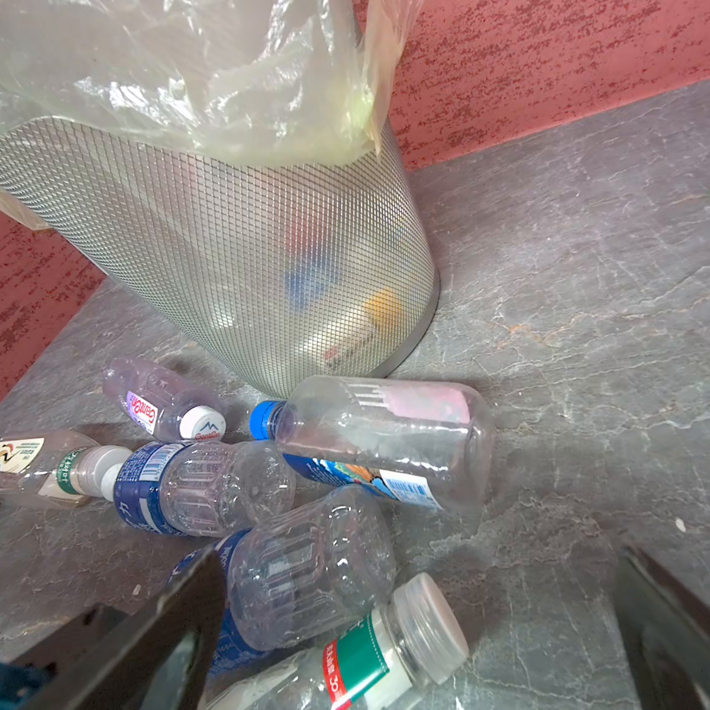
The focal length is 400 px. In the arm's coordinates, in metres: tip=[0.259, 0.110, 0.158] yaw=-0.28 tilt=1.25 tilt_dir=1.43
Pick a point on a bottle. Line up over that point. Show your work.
Bottle: at (170, 405)
Where the gripper would land: (526, 661)
Offset right in the picture: about -0.258 m
Offset up in the picture: about 0.171 m
Picture right, in the arm's axes = (cos(yaw), sin(yaw)) = (cos(-0.28), sin(-0.28)) = (0.961, -0.276)
Picture up, in the arm's axes = (-sin(yaw), cos(yaw)) = (0.276, 0.961)
Move = offset right * picture right + offset up * picture up = -0.258 * (0.961, -0.276) + 0.171 * (0.276, 0.961) = (-0.201, 0.236) m
New position = tip + move = (0.259, 0.110) + (-0.201, 0.236) = (0.058, 0.346) m
Length of the move = sqrt((-0.201)^2 + 0.236^2) = 0.310 m
Already lined up (within 0.02 m)? 0.310 >= 0.02, so no
